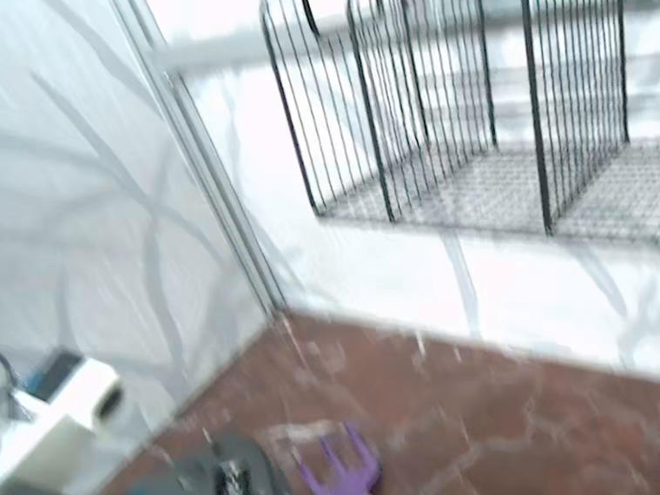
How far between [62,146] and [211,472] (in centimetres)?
61.2

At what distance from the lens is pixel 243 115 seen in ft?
2.755

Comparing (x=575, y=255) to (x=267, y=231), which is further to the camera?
(x=267, y=231)

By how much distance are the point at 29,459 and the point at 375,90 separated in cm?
45.0

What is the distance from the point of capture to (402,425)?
669 mm

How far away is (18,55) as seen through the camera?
2.549ft

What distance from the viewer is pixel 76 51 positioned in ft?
2.684

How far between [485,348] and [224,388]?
377mm

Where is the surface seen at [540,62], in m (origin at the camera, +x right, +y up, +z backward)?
(0.196, 0.159, -0.518)

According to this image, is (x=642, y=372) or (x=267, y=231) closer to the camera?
(x=642, y=372)

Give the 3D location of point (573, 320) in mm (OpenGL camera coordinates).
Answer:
(291, -81, -652)

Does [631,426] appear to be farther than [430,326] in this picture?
No

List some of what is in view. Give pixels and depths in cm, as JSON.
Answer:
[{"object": "purple fork", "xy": [342, 472], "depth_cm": 63.6}]

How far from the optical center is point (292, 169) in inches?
32.95

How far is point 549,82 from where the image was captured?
0.524m

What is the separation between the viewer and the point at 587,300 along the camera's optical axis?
2.059ft

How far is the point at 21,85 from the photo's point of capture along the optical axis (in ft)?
2.560

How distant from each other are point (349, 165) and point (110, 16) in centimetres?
36.6
